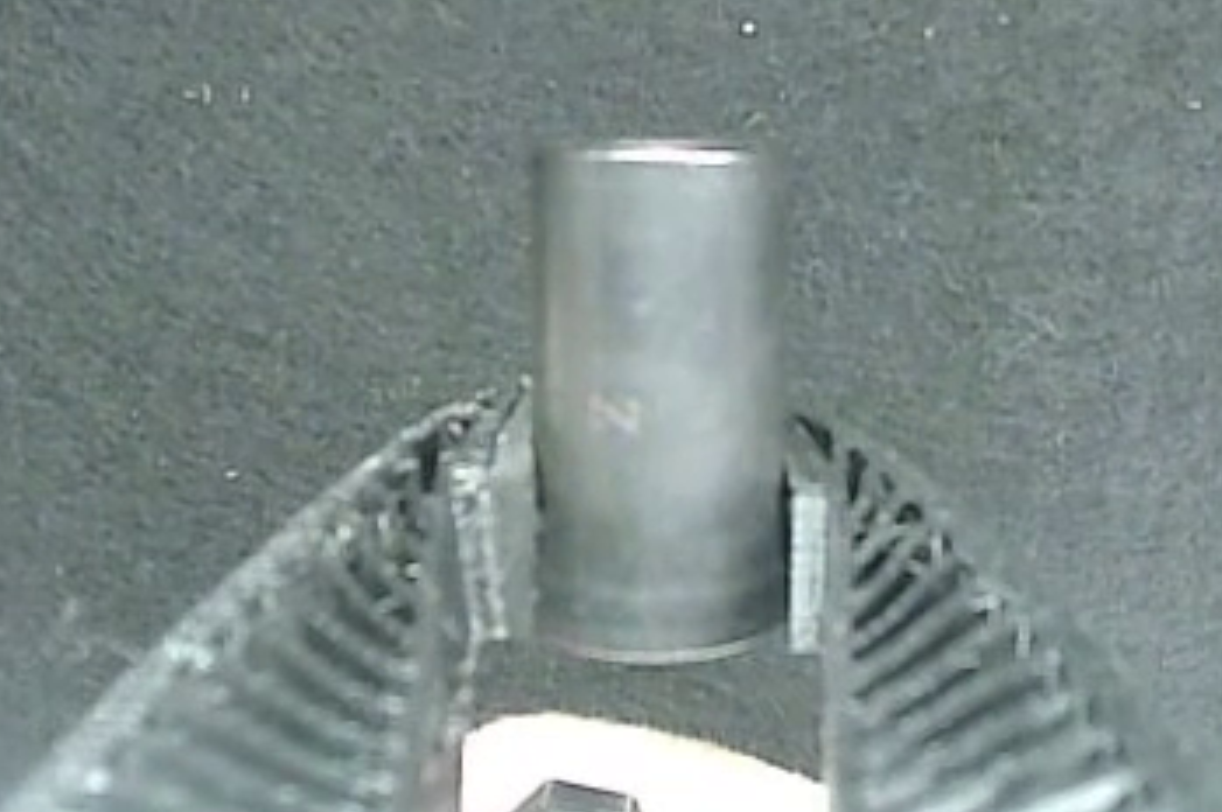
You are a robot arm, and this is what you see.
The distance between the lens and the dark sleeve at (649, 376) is 11.1 cm.
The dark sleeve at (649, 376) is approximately 1.8 cm in width.
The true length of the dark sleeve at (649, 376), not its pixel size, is 3.7 cm.
